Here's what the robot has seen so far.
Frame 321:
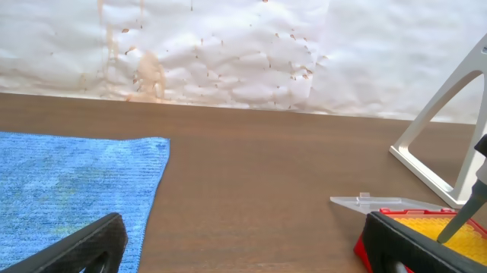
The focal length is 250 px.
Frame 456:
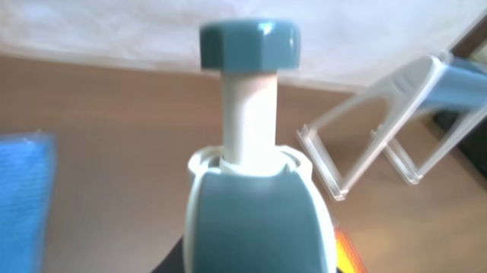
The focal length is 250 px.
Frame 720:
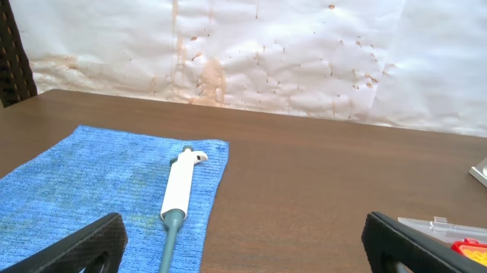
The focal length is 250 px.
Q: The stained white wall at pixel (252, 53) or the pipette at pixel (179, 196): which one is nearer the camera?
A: the pipette
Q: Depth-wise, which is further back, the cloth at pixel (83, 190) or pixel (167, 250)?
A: the cloth at pixel (83, 190)
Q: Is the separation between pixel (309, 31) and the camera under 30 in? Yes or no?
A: yes
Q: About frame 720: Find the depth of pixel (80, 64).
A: 24.0 in
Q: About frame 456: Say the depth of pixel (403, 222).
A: 20.8 in
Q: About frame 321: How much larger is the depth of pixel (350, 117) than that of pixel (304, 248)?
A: 14.7 in
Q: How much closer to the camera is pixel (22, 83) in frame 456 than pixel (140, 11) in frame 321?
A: 5.3 in
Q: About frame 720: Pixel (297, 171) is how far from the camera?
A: 16.5 in
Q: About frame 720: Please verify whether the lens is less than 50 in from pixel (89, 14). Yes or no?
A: yes
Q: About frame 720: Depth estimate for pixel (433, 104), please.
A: 22.9 in
